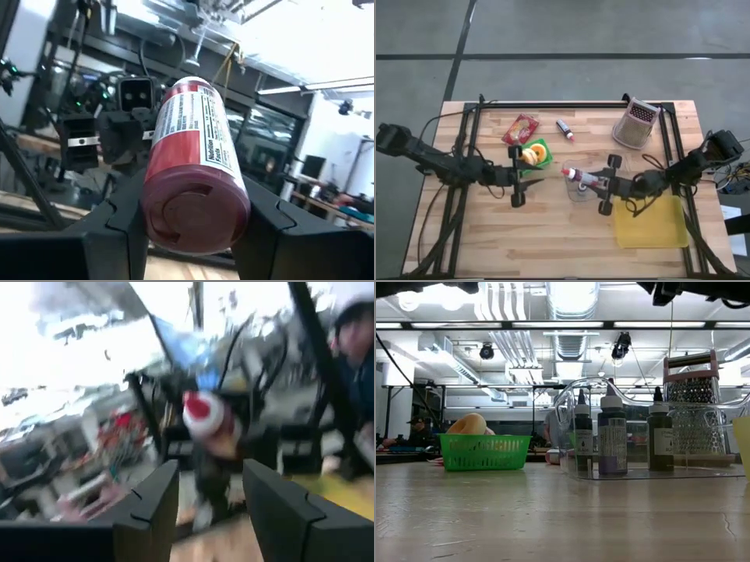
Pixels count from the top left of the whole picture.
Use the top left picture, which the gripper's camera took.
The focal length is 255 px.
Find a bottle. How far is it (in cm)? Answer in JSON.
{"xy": [190, 175], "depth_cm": 7.1}
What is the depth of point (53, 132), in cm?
183.9
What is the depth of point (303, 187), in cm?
364.3
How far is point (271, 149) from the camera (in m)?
4.911
